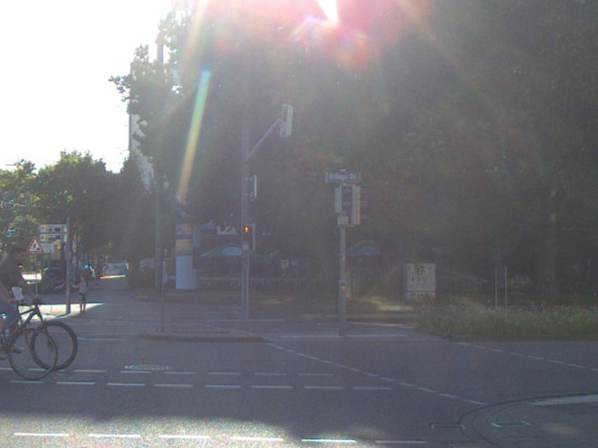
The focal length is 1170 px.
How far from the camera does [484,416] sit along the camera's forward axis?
13408 millimetres

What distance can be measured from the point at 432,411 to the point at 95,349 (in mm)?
9420

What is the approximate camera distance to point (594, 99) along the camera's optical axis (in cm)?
4474

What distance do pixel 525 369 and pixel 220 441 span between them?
9.47 m

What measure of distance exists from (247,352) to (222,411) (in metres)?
8.16

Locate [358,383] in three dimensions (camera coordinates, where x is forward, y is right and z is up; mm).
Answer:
(16888, 836, -2176)

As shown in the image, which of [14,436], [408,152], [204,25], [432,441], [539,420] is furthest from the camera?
[204,25]

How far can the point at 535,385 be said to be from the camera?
17162 mm

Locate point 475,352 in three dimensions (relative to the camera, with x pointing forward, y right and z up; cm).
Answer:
(2205, 322, -227)

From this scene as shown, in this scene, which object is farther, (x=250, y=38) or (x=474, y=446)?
(x=250, y=38)

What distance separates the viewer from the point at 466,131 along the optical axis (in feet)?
144

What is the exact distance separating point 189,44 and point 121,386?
36.0 m

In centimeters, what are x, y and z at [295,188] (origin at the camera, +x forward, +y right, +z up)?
(4553, -18, 130)

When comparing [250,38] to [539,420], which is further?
[250,38]

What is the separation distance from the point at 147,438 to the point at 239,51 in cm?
3645

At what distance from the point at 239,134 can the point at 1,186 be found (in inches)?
1448

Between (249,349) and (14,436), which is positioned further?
(249,349)

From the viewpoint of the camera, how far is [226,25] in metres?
49.4

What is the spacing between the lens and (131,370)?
17938 mm

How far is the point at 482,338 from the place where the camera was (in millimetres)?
24789

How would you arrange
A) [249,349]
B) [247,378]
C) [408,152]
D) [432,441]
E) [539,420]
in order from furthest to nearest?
[408,152] → [249,349] → [247,378] → [539,420] → [432,441]

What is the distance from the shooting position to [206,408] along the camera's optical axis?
13568 mm

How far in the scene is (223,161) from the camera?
161ft
